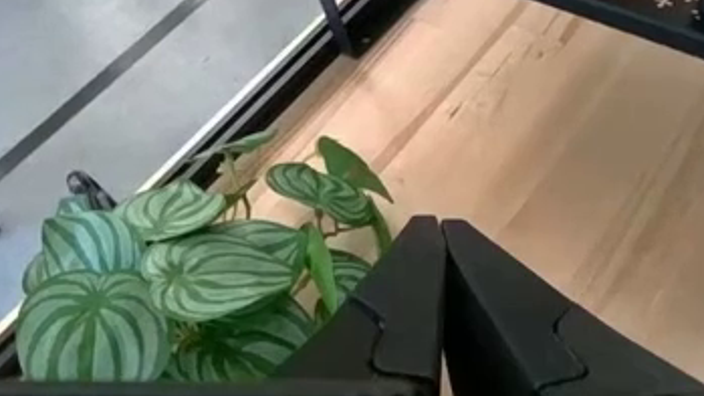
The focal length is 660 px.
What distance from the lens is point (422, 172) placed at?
16.26 inches

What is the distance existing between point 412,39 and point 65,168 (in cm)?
150.1

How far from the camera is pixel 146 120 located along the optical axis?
177.0cm

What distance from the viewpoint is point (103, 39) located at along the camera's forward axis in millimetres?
2025

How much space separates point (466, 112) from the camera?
42.8 cm

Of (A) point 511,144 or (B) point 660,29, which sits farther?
(A) point 511,144

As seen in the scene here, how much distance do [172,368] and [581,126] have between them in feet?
0.918

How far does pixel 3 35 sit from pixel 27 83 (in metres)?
0.321

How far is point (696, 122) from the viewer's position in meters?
0.381

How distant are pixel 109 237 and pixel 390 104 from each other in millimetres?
233

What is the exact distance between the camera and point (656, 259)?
34.6 centimetres

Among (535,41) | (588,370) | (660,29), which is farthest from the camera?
(535,41)

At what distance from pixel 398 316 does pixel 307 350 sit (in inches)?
0.44

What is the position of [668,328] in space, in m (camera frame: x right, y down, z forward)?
(0.159, 0.065, 0.327)

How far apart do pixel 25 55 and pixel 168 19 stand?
1.624ft

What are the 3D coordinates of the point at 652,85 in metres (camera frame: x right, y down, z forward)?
(0.191, -0.071, 0.403)

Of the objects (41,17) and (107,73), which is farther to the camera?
(41,17)

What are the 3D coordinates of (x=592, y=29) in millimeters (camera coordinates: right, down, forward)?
(167, -117, 439)

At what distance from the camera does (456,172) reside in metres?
0.407

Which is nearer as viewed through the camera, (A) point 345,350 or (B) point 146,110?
(A) point 345,350

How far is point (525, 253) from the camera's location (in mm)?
367

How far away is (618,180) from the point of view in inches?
14.77

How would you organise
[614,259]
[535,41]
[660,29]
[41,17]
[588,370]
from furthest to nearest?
[41,17]
[535,41]
[614,259]
[660,29]
[588,370]
